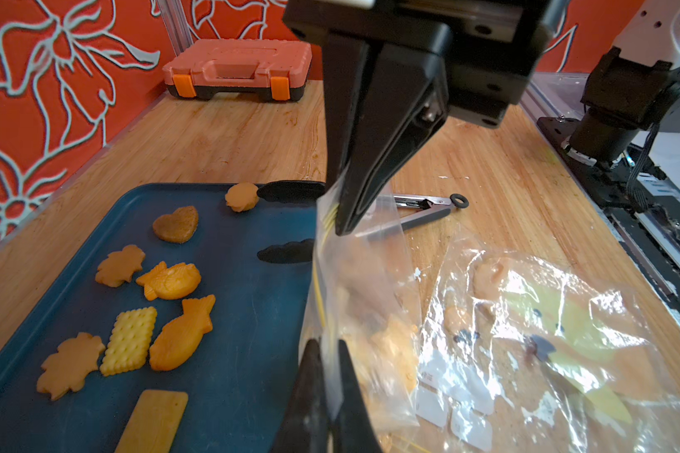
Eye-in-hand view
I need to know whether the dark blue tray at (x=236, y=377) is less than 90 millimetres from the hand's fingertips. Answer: No.
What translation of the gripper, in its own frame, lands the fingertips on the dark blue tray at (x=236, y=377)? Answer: Left: 76 millimetres; down: 135 millimetres; forward: 76 millimetres.
